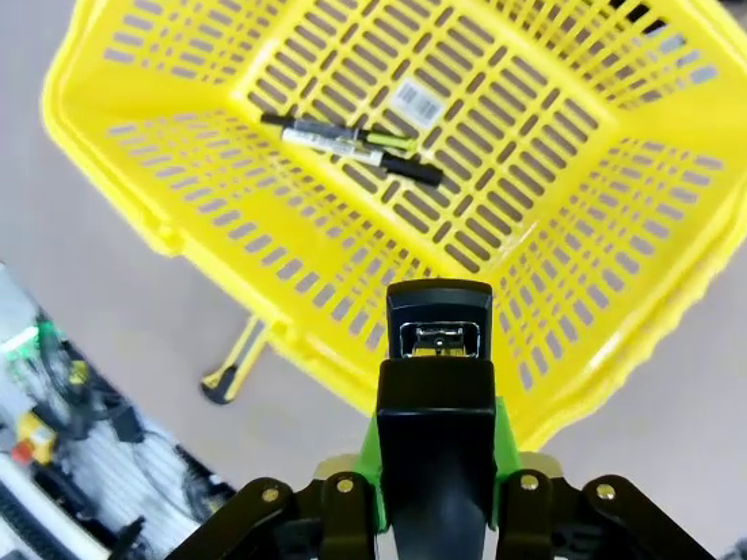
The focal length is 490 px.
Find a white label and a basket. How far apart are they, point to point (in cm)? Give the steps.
White label: at (414, 102), depth ≈ 37.2 cm
Basket: at (606, 126), depth ≈ 36.5 cm
Gap in the image plane ≈ 15.5 cm
Depth gap = 37.2 − 36.5 = 0.7 cm
Total distance = √(gap in the image plane² + depth gap²) = √(15.5² + 0.7²) = 15.5 cm
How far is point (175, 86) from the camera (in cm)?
30.5
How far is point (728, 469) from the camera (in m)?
0.453
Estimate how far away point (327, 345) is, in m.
0.235
